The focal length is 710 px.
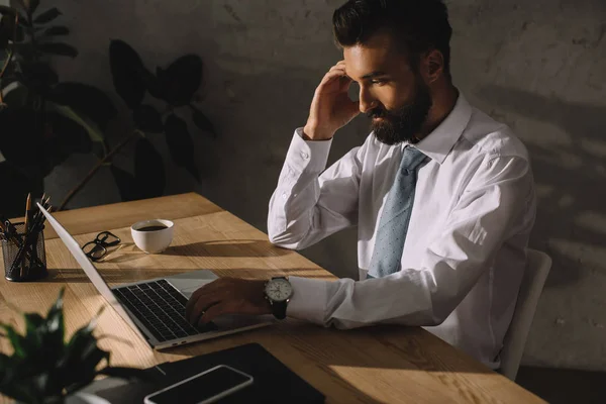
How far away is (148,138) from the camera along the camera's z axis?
3.16 meters

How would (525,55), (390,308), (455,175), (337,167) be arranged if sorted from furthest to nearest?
(525,55), (337,167), (455,175), (390,308)

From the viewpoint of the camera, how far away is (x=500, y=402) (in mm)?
1071

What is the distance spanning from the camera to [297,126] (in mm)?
3082

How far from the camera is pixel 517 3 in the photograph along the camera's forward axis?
2533mm

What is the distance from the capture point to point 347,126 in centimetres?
299

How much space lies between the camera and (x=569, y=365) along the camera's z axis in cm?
278

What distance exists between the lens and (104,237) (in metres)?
1.74

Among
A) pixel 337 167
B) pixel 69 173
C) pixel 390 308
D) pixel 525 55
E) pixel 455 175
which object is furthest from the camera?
pixel 69 173

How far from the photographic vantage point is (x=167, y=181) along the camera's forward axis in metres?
3.25

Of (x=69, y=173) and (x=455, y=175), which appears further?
(x=69, y=173)

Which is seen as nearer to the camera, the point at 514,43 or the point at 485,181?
the point at 485,181

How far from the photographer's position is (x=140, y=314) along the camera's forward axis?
1364 millimetres

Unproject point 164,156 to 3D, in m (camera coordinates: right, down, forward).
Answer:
(-0.63, -0.21, 3.22)

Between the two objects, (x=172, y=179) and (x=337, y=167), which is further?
(x=172, y=179)

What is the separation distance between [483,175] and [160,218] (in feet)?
3.02

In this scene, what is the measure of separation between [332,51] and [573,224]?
3.87 feet

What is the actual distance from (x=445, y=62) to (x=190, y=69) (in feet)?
5.03

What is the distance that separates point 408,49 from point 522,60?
107 centimetres

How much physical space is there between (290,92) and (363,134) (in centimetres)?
37

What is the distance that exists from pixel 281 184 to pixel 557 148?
117 centimetres

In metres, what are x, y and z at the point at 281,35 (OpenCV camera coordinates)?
(-0.09, -0.70, 3.01)

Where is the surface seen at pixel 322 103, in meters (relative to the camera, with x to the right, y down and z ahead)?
(0.05, -0.27, 1.92)
